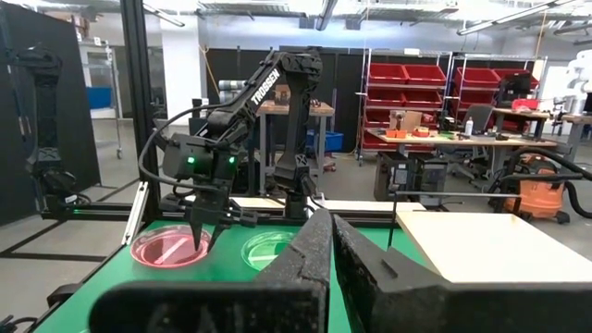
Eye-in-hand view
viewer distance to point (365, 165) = 415.1 centimetres.
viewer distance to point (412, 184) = 276.2 centimetres.
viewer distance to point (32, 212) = 243.9 centimetres.
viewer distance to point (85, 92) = 279.6 centimetres.
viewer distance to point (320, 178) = 338.2 centimetres.
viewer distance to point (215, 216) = 51.9 centimetres.
